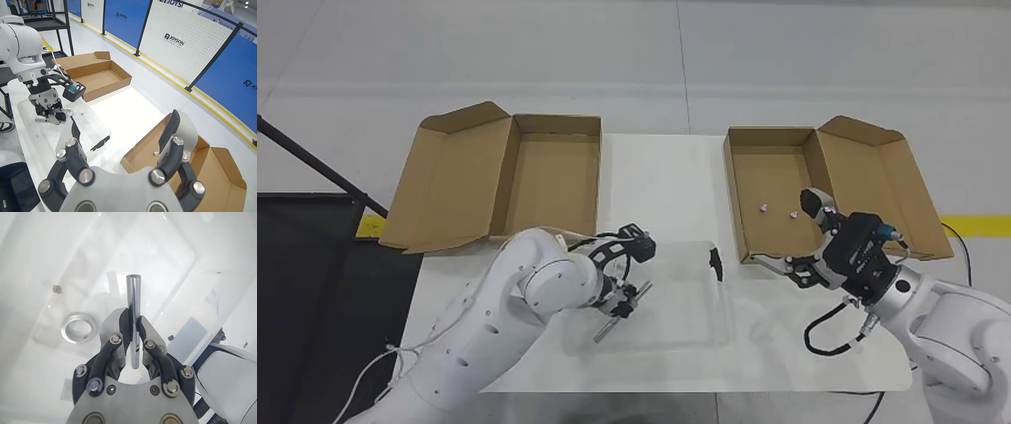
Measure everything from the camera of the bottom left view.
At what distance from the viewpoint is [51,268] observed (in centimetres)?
12.8

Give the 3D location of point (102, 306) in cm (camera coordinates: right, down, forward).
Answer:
(-4.3, -1.9, 17.0)

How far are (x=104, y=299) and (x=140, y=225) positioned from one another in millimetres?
121

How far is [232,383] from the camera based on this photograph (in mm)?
302

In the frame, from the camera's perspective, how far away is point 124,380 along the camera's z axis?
0.827 feet

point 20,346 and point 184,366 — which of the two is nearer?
point 184,366

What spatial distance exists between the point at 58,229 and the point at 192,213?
211 millimetres

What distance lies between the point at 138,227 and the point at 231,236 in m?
0.227

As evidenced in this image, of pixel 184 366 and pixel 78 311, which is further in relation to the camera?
pixel 78 311

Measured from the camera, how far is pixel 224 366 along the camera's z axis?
0.355 m

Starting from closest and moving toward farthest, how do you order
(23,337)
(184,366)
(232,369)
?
(184,366), (23,337), (232,369)

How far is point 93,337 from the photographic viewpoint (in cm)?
17.9

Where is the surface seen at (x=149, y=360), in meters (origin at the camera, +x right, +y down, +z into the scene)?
(0.017, 0.035, 0.086)

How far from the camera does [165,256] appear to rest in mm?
174

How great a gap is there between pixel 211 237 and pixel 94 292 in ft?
0.814

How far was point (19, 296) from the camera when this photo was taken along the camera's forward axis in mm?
128

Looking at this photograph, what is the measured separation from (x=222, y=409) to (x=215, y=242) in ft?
1.471

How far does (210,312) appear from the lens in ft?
0.881

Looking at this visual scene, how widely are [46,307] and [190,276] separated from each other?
25.6 cm

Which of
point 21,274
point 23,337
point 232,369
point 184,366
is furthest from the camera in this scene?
point 232,369

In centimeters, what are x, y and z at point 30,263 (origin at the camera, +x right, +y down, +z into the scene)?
(-12.4, -6.9, 12.0)

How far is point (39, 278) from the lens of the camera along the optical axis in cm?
12.8

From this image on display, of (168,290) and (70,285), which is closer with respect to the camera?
(70,285)
